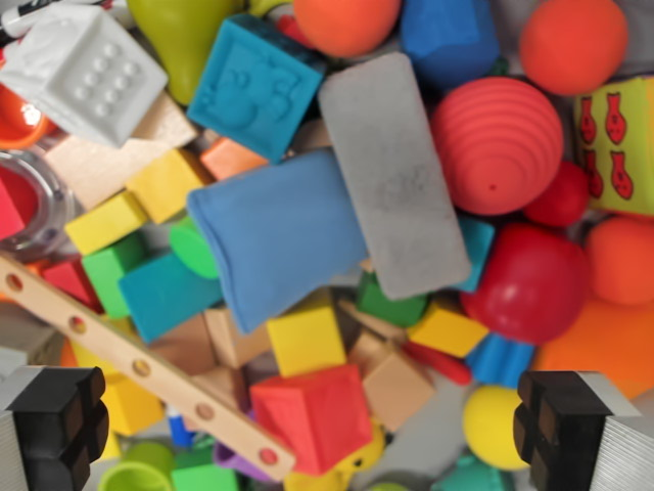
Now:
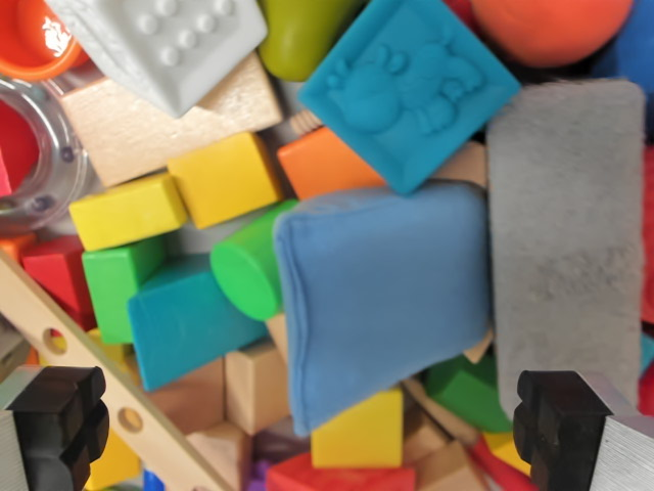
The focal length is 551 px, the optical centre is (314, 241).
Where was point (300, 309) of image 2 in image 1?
[218, 250]
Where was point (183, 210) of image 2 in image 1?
[142, 213]
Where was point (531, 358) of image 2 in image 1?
[389, 253]
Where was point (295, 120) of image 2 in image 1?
[208, 132]
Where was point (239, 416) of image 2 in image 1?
[225, 357]
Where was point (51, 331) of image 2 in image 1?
[73, 319]
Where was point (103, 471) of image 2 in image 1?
[134, 416]
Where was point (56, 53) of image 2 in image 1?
[33, 126]
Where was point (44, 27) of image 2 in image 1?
[22, 110]
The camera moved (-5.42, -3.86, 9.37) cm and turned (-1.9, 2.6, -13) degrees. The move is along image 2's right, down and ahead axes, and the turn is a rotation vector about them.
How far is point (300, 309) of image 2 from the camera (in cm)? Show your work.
Same point in image 1: (218, 250)
Lens distortion: small
With the camera's turn undone = (218, 250) rotated by (1.9, -2.6, 13) degrees = (195, 207)
Shift in x = 195 - 300 = -105 px
Pixels from centre = 195 - 314 = -119 px
Depth = (focal length * move right - pixels from centre * move ahead) / shift = (551 * (-5.42) - (-119) * 9.37) / (-105) = (-2986.42 - (-1115.03)) / (-105) = -1871.39 / (-105) = 17.8 cm
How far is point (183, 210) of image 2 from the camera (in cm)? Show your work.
Same point in image 1: (142, 213)
Lens distortion: small
With the camera's turn undone = (142, 213) rotated by (1.9, -2.6, 13) degrees = (127, 153)
Shift in y = 153 - 210 = -57 px
Pixels from centre = 153 - 241 = -88 px
Depth = (focal length * move down - pixels from centre * move ahead) / shift = (551 * (-3.86) - (-88) * 9.37) / (-57) = (-2126.86 - (-824.56)) / (-57) = -1302.3 / (-57) = 22.8 cm
